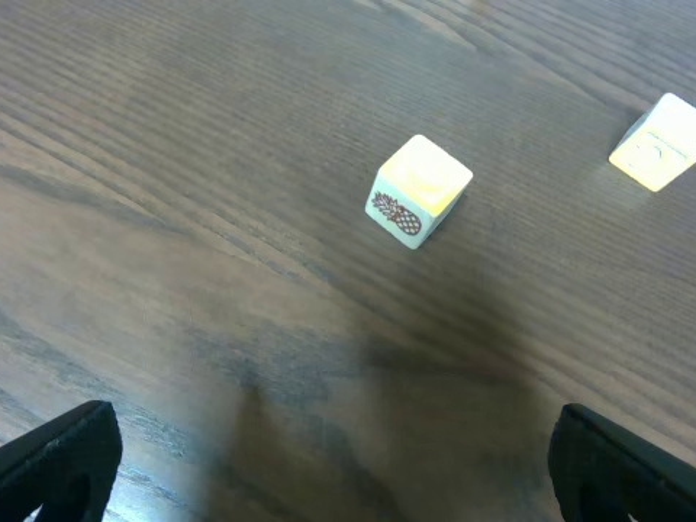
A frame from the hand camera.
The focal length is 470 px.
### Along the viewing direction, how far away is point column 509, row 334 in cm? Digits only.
19.7

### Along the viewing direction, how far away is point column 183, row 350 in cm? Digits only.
17.2

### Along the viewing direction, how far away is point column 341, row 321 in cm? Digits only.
18.7

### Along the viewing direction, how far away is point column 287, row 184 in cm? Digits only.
21.1

